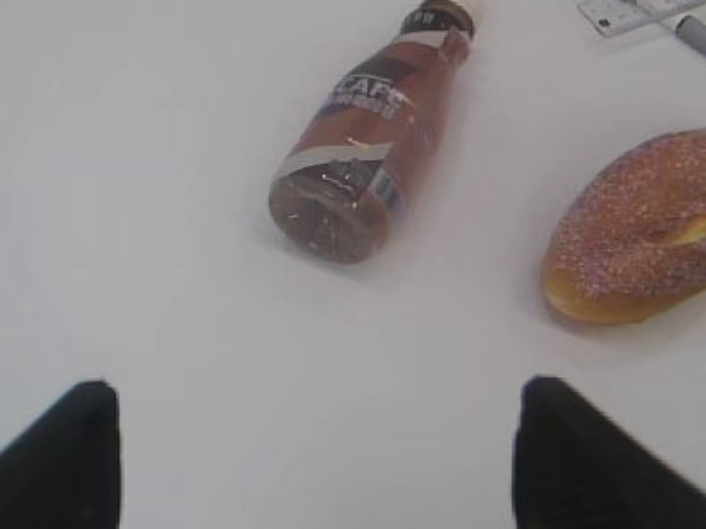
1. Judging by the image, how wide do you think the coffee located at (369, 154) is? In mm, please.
57 mm
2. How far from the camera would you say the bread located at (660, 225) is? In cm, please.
34.9 cm
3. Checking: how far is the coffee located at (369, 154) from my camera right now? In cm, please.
37.6 cm
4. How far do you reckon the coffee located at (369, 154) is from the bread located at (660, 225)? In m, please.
0.120 m
